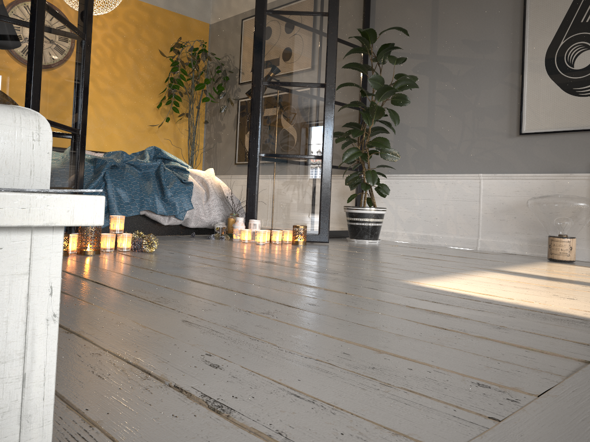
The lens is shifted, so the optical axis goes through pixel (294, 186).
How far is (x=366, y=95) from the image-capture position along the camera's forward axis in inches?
158

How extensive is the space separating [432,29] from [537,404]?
4.02 m

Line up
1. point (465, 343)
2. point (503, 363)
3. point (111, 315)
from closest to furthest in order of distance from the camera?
point (503, 363) → point (465, 343) → point (111, 315)

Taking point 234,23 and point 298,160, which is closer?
point 298,160

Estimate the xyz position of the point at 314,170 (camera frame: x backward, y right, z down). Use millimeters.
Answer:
(-3891, 147, -119)

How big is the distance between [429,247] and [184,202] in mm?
1937

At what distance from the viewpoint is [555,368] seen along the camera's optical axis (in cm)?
106

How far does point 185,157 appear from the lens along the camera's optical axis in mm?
6568

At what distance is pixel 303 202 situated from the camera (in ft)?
12.8

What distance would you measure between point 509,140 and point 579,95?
567 mm

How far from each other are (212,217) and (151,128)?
8.62 ft

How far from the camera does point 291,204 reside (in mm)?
3887

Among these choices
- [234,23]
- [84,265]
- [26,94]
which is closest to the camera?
[84,265]

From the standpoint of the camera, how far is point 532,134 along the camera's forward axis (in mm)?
3760

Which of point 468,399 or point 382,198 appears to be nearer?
point 468,399

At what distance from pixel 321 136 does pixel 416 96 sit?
1128 millimetres

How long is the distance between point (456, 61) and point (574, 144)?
117 centimetres

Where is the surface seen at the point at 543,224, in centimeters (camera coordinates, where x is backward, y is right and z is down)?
(-336, 163, 25)

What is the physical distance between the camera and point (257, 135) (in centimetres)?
389

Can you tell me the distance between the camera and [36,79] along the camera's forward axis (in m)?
2.40

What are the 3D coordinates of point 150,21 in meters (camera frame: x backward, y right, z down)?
(-6.20, -1.76, -2.01)

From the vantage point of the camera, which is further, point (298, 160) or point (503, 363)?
point (298, 160)

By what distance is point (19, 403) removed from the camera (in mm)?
396
